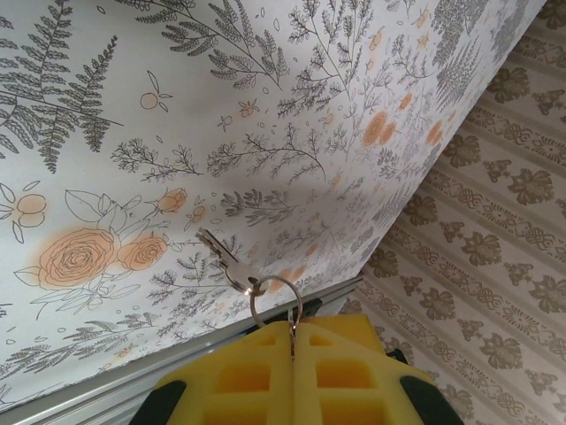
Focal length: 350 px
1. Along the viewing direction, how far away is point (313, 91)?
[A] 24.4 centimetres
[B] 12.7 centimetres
[A]
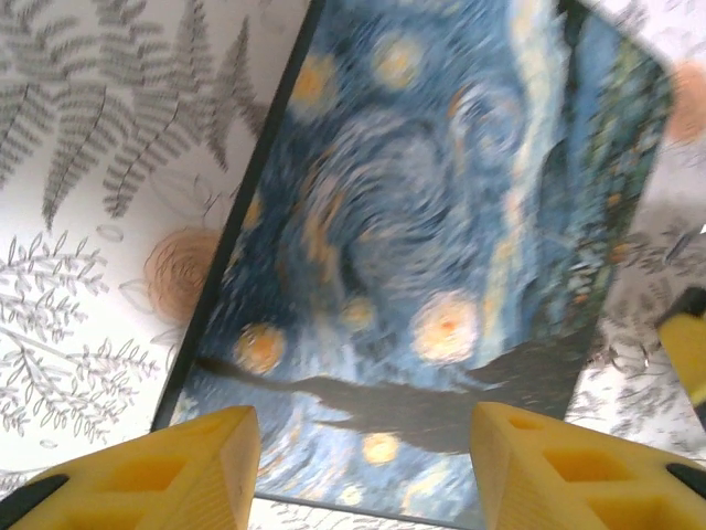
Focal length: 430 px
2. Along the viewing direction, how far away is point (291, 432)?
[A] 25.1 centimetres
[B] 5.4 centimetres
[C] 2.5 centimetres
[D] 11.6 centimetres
[D]
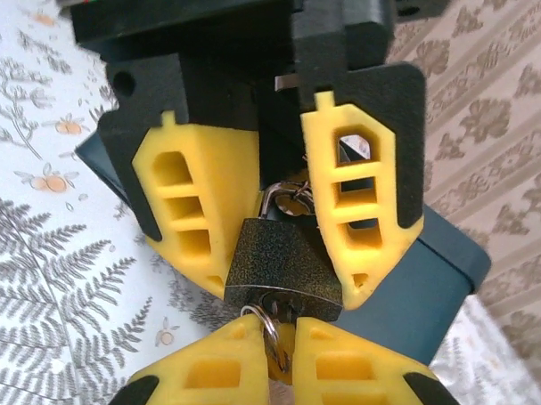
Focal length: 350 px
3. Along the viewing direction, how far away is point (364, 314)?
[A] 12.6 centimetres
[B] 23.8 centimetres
[A]
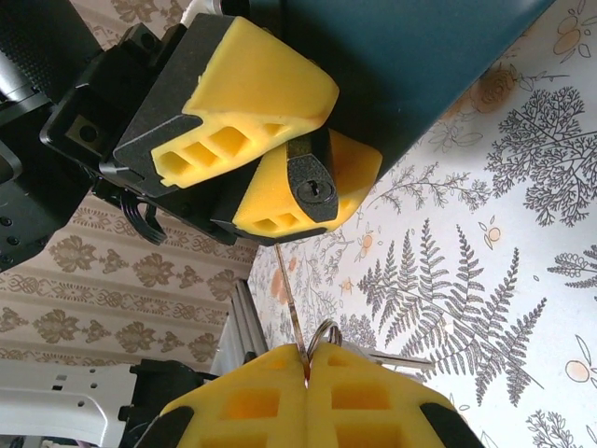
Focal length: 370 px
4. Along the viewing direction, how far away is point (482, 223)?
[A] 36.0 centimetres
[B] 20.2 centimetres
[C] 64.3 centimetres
[B]
